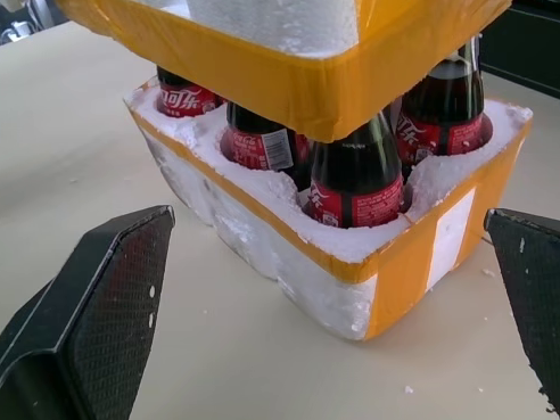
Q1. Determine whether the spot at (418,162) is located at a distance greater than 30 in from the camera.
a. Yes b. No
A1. b. No

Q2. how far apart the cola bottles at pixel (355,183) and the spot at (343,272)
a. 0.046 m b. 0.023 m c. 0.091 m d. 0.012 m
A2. a. 0.046 m

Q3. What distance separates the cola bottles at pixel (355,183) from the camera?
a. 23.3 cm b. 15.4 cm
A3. a. 23.3 cm

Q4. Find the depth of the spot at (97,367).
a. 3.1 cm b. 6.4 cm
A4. b. 6.4 cm

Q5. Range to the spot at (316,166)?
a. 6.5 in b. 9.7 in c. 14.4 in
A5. b. 9.7 in

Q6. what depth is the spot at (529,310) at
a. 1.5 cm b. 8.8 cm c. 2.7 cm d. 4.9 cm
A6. b. 8.8 cm

